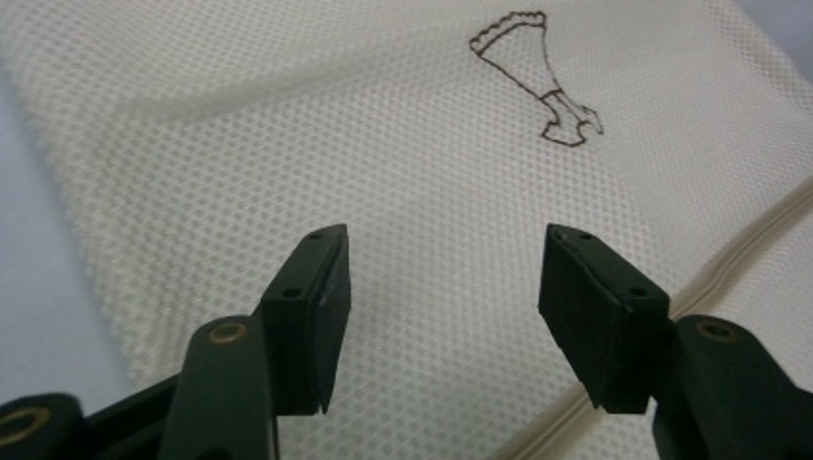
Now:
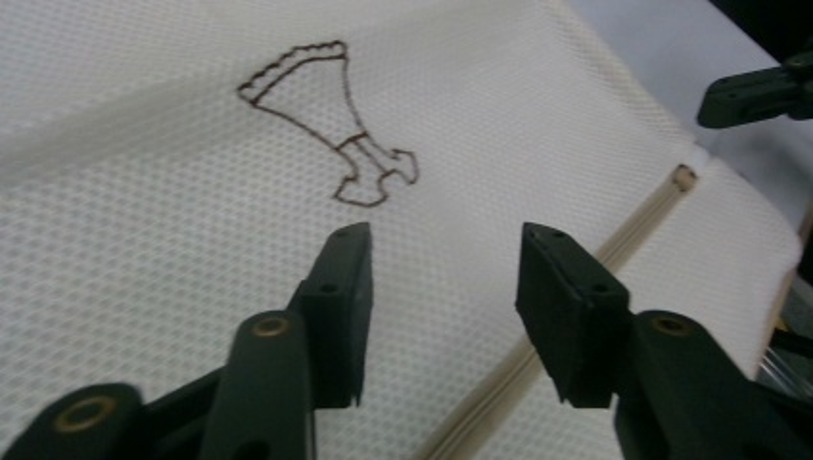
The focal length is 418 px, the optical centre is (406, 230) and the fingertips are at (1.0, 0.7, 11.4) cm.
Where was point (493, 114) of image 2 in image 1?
[661, 87]
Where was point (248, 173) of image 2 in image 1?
[474, 109]
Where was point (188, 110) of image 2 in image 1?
[436, 53]
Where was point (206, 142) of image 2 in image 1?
[444, 81]
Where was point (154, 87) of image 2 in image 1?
[416, 32]
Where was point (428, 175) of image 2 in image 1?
[611, 130]
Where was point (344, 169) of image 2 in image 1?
[548, 115]
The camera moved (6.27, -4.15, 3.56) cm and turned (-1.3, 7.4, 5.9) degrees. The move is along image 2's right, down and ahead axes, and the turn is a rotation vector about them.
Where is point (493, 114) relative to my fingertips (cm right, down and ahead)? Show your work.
Same point in image 1: (661, 87)
Lens distortion: small
Without the rotation = (661, 87) rotated by (1.3, -7.4, -5.9) degrees = (579, 64)
Parallax in x = 579 - 493 = 86 px
Pixels from centre = 579 - 406 = 173 px
Depth = (focal length * move right - pixels from centre * move ahead) / parallax = (418 * 6.27 - 173 * 3.56) / 86 = (2620.86 - 615.88) / 86 = 2004.98 / 86 = 23.3 cm
Right of the camera = (x - centre x) * depth / focal length = (493 - 406) * 23.3 / 418 = 4.8 cm
Down from the camera = (y - centre y) * depth / focal length = (114 - 230) * 23.3 / 418 = -6.5 cm
From the fingertips = (right, down, depth) - fingertips = (4.8, -6.5, 23.3) - (1.0, 0.7, 11.4) = (3.8, -7.2, 11.9) cm
If I closed now, would that point be between the fingertips? no
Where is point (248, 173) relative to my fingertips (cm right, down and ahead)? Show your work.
Same point in image 1: (474, 109)
Lens distortion: small
Without the rotation = (474, 109) rotated by (1.3, -7.4, -5.9) degrees = (407, 96)
Parallax in x = 407 - 248 = 159 px
Pixels from centre = 407 - 406 = 1 px
Depth = (focal length * move right - pixels from centre * move ahead) / parallax = (418 * 6.27 - 1 * 3.56) / 159 = (2620.86 - 3.56) / 159 = 2617.3 / 159 = 16.5 cm
Right of the camera = (x - centre x) * depth / focal length = (248 - 406) * 16.5 / 418 = -6.2 cm
Down from the camera = (y - centre y) * depth / focal length = (173 - 230) * 16.5 / 418 = -2.2 cm
From the fingertips = (right, down, depth) - fingertips = (-6.2, -2.2, 16.5) - (1.0, 0.7, 11.4) = (-7.2, -2.9, 5.1) cm
If I closed now, would that point be between the fingertips? no
